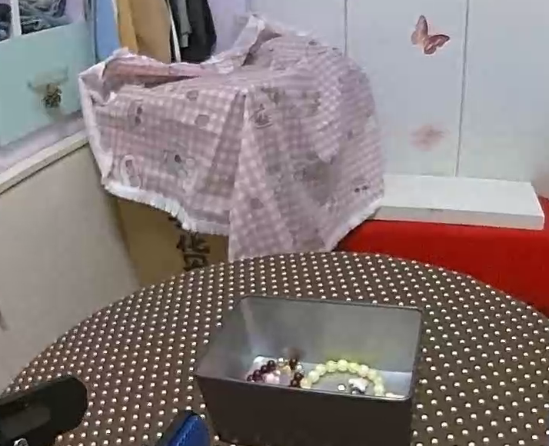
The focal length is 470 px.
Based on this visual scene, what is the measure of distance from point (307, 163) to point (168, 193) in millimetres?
347

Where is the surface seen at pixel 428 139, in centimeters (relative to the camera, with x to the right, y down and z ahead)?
(53.0, -30.4, 160.1)

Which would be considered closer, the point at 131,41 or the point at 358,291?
the point at 358,291

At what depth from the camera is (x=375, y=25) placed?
1501 millimetres

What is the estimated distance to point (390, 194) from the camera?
1517 mm

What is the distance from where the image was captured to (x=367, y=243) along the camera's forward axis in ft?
4.665

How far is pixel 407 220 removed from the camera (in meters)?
1.414

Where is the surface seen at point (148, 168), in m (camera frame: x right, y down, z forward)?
(-0.304, -0.134, 1.114)

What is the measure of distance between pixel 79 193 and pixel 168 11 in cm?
63.8

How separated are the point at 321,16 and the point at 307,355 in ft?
4.698

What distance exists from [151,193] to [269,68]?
18.66 inches

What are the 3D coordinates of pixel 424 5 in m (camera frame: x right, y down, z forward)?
(0.457, -0.739, 1.413)

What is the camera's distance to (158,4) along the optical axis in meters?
1.317

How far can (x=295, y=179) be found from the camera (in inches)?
44.72

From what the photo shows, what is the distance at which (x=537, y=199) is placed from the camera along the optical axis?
1.375m

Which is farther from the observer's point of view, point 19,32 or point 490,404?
point 19,32

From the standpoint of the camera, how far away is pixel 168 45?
136.6cm

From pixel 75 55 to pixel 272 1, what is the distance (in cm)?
73.5

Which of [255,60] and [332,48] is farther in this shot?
[255,60]

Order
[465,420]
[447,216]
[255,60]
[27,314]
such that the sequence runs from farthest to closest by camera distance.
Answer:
[255,60], [447,216], [27,314], [465,420]

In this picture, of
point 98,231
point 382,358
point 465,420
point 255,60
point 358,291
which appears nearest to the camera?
point 465,420

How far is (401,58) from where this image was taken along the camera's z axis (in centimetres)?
151.6

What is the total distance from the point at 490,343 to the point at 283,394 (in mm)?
209
